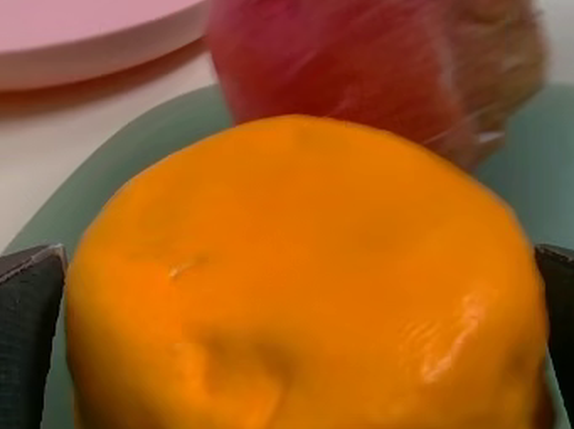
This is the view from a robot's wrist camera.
In this picture, how far from the camera is the surface at (327, 162) (inches)?
3.5in
So how far away from us is the surface at (239, 283) in this picture (inches)?
2.9in
Give me the depth of the orange fruit near (313, 360). (in inches)
2.6in
How much distance separates the camera from the surface at (566, 323) (inches)?
3.5in
Estimate depth: the surface at (497, 276). (in inches)
3.0in
How far are the surface at (566, 323) and the orange fruit near (313, 360) from each other (inches)?
1.6in
What's the 3D distance the surface at (497, 276) to the surface at (7, 389) (inches)?
2.3in
